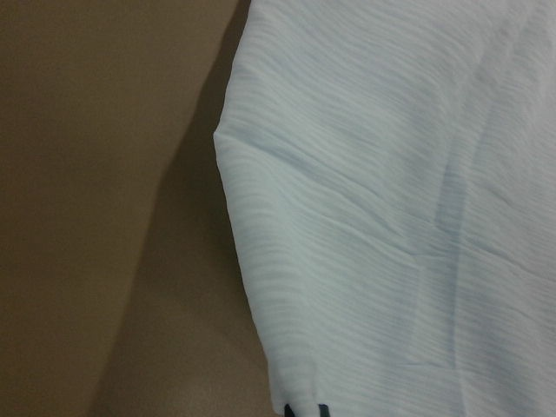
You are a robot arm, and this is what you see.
[request] camera to the surface at (241, 292) distance pls
[A] 12.4 centimeters
[B] 25.3 centimeters
[reply] B
[request] Guess how far the surface at (264, 223) is from the lens.
[A] 38.5 centimeters
[B] 20.9 centimeters
[reply] B
[request] How far does the surface at (156, 178) lie from the point of view of this shot?
[A] 16.0 centimeters
[B] 23.8 centimeters
[reply] B
[request] Checking: how far is the surface at (124, 173) from my camera right now?
[A] 23.2 centimeters
[B] 11.2 centimeters
[reply] A
